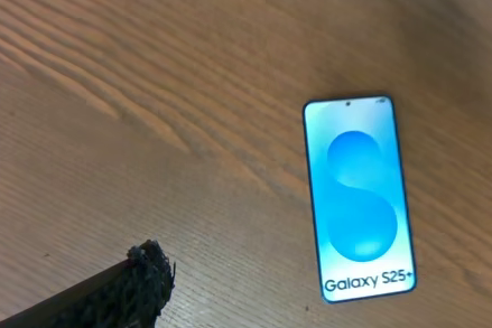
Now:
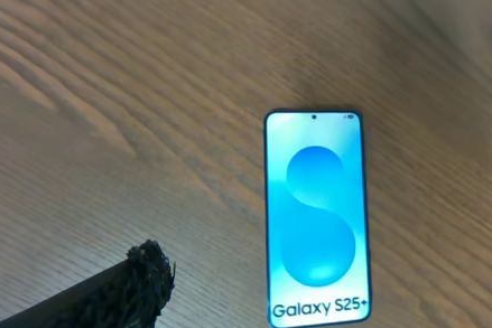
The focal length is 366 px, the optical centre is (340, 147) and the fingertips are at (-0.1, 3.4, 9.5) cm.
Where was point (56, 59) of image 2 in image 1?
[114, 71]
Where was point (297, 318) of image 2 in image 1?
[348, 291]
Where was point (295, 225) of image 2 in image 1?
[339, 206]
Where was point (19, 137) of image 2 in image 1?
[90, 142]
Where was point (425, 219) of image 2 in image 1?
[461, 194]
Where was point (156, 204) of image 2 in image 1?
[212, 194]
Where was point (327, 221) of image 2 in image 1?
[368, 200]
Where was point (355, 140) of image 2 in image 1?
[389, 122]
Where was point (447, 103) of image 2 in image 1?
[474, 80]
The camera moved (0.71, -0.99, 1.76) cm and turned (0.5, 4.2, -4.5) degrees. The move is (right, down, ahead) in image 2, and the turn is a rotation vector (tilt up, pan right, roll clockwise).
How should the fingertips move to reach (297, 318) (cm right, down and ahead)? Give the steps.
In image 1: (348, 291)
Lens distortion: small
Corrected for the turn = (348, 291) rotated by (-0.5, -4.2, 4.5) degrees = (310, 294)
Shift in y = 294 − 318 = -24 px
Pixels from centre = 294 − 147 = 147 px
Depth = (focal length × move down − pixels from centre × move ahead) ÷ shift = (366 × (-0.99) − 147 × 1.76) ÷ (-24) = (-362.34 − 258.72) ÷ (-24) = -621.06 ÷ (-24) = 25.9 cm
Right of the camera = (x − centre x) × depth ÷ focal length = (297 − 340) × 25.9 ÷ 366 = -3.0 cm
Down from the camera = (y − centre y) × depth ÷ focal length = (318 − 147) × 25.9 ÷ 366 = 12.1 cm
Offset = (right, down, depth) − fingertips = (-3.0, 12.1, 25.9) − (-0.1, 3.4, 9.5) = (-2.9, 8.7, 16.4) cm
Between the fingers? no
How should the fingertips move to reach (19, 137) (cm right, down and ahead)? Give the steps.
In image 1: (90, 142)
Lens distortion: small
Corrected for the turn = (90, 142) rotated by (-0.5, -4.2, 4.5) degrees = (50, 123)
Shift in x = 50 − 19 = 31 px
Pixels from centre = 50 − 340 = -290 px
Depth = (focal length × move right − pixels from centre × move ahead) ÷ shift = (366 × 0.71 − (-290) × 1.76) ÷ 31 = (259.86 − (-510.4)) ÷ 31 = 770.26 ÷ 31 = 24.8 cm
Right of the camera ≈ -22.1 cm
Down from the camera ≈ -0.7 cm
Offset = (right, down, depth) − fingertips = (-22.1, -0.7, 24.8) − (-0.1, 3.4, 9.5) = (-22.0, -4.1, 15.3) cm
Between the fingers? no
